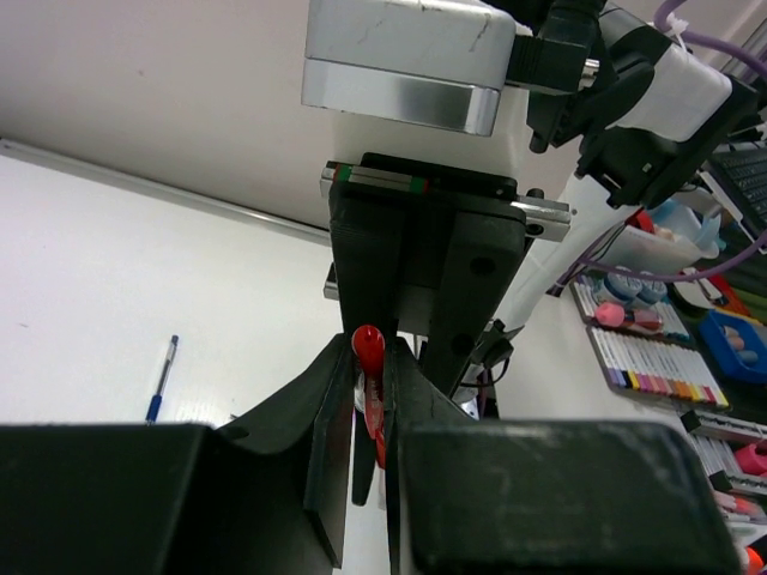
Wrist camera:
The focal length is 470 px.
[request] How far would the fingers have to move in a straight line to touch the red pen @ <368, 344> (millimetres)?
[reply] 20 mm.
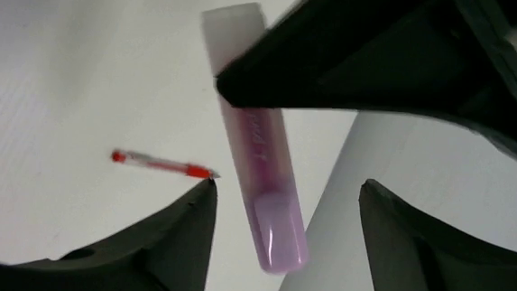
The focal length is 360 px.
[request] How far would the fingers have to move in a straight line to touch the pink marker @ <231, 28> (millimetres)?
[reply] 67 mm.
